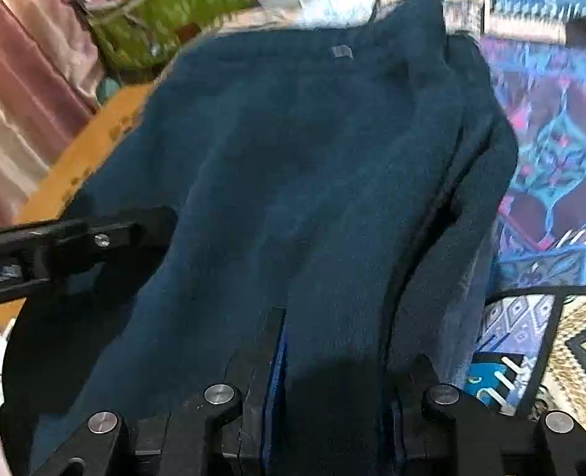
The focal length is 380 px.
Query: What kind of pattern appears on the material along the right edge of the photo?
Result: It bears a colourful, ornate pattern with curving lines and dark outlines.
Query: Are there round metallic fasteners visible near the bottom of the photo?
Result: Yes, several round metallic fasteners are visible near the bottom.
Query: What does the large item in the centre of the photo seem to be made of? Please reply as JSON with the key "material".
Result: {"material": "fabric"}
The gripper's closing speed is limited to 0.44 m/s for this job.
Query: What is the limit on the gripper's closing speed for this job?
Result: 0.44 m/s
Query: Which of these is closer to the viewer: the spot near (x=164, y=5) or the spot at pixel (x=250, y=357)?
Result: The nearer to the camera, of the spot near (x=164, y=5) and the spot at pixel (x=250, y=357), is the spot at pixel (x=250, y=357).
